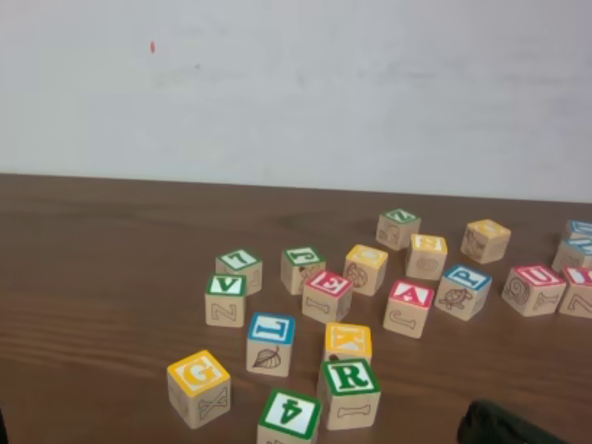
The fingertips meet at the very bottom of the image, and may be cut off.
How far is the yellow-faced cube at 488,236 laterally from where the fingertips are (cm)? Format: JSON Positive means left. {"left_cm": -24.3}
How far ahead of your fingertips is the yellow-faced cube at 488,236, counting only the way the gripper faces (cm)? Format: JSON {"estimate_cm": 33.3}
